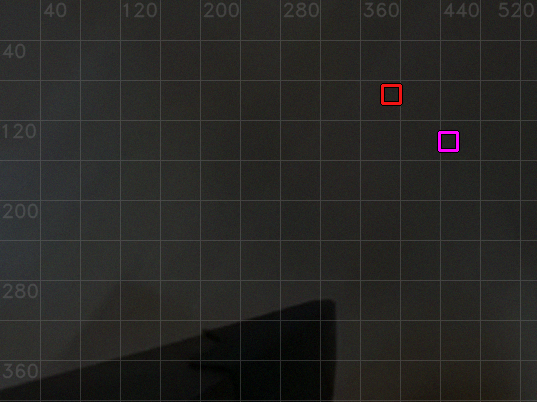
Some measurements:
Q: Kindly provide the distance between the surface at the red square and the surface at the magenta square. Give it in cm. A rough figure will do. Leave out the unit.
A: 1
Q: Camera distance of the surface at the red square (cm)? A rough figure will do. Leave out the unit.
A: 9
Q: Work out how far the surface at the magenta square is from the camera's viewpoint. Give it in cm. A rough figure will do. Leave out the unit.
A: 9
